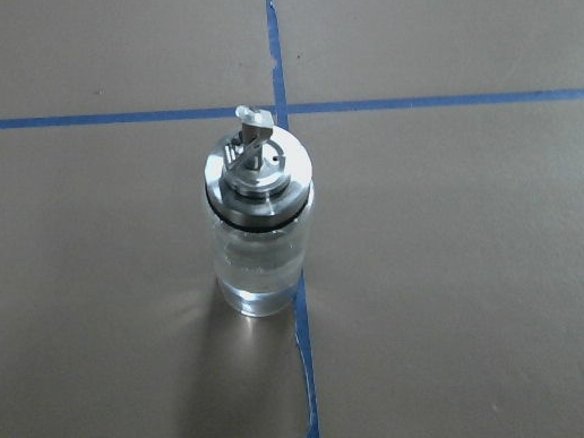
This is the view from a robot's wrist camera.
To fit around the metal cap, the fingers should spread 48 millimetres.
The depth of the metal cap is 226 millimetres.
